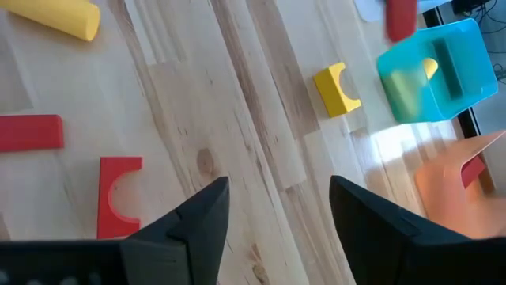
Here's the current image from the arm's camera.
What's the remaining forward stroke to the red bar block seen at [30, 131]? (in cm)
Estimated 8.1 centimeters.

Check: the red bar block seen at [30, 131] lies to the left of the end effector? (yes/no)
yes

